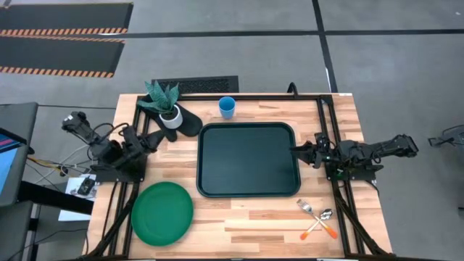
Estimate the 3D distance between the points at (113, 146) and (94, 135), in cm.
14.7
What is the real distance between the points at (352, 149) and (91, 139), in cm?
90.1
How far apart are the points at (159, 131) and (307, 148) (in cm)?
56.0
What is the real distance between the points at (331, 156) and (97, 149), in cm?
78.3
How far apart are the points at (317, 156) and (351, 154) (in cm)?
11.1
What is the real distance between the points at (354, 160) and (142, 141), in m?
0.734
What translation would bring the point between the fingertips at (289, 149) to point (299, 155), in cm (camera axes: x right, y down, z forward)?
2.5, 1.8, -3.9
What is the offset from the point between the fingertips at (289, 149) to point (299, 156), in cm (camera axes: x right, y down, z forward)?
2.7, 2.1, -3.9
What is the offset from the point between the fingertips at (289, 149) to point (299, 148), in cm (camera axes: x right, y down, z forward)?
4.6, -0.1, 2.5
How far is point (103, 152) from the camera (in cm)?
69.8
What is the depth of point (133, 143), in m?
0.702
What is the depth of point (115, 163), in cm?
75.5
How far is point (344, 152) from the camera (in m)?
0.777
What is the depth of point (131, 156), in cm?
76.5
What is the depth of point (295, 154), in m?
0.850
